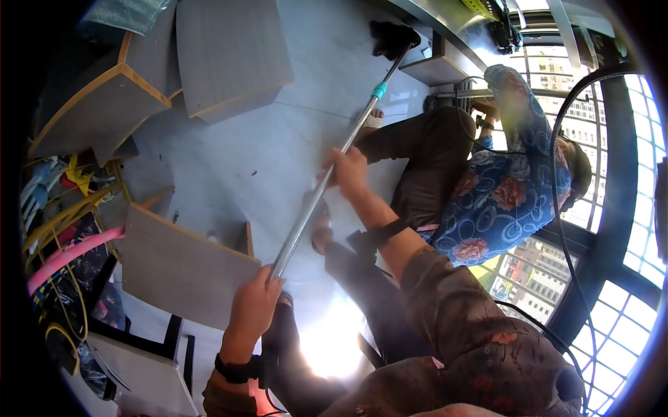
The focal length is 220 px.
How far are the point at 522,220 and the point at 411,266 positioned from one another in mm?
319

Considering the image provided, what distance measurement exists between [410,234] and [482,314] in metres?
0.185

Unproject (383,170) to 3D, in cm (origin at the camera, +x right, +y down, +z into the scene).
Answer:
(17.0, -18.4, 93.1)

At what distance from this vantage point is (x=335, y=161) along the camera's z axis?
40.7 centimetres

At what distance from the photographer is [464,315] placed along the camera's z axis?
7.56 inches

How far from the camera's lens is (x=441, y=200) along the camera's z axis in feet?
1.610

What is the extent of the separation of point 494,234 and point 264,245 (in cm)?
75.5

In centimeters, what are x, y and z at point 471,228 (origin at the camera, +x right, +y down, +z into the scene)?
(30.5, 4.0, 45.3)

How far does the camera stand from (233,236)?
2.318 ft

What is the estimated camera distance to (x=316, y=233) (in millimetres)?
800

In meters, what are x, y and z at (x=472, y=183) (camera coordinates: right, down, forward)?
(0.318, -0.071, 0.463)

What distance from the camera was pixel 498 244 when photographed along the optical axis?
0.428 meters

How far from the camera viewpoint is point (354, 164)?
15.14 inches

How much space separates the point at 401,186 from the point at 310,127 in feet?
1.343

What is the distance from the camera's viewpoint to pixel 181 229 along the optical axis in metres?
0.376

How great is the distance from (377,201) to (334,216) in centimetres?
46.3

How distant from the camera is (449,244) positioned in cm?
49.8

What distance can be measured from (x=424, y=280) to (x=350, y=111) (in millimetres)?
680
